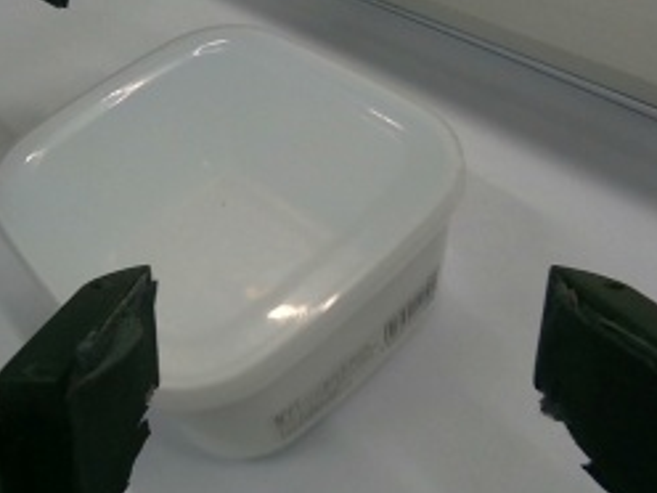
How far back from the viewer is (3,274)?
0.774ft

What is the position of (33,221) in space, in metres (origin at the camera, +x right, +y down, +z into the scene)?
(-0.086, -0.007, 0.164)

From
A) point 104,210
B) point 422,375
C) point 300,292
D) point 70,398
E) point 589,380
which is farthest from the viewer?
point 422,375

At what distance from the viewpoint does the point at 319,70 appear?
183mm

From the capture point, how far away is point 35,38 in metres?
0.351

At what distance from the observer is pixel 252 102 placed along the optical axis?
0.183 metres

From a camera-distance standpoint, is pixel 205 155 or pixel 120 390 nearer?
pixel 120 390

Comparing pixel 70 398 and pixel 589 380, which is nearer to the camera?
pixel 70 398

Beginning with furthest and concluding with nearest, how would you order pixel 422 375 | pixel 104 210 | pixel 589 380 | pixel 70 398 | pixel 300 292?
pixel 422 375 → pixel 104 210 → pixel 300 292 → pixel 589 380 → pixel 70 398

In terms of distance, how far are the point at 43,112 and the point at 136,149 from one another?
161 millimetres

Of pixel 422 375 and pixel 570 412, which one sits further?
pixel 422 375

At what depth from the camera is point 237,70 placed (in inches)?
7.54

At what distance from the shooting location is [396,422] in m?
0.181

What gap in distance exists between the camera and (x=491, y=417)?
7.02 inches

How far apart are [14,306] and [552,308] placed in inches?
8.27

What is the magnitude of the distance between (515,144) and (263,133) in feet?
0.399

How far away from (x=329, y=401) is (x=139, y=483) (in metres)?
0.066

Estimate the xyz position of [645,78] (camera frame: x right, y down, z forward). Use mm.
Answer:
(126, -67, 239)

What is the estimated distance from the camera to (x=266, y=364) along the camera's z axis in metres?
0.130

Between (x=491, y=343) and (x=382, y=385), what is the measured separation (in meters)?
0.039

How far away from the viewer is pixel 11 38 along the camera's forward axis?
13.94 inches

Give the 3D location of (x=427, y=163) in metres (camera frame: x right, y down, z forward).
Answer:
(0.026, -0.022, 0.155)

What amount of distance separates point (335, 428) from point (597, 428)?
0.365 ft
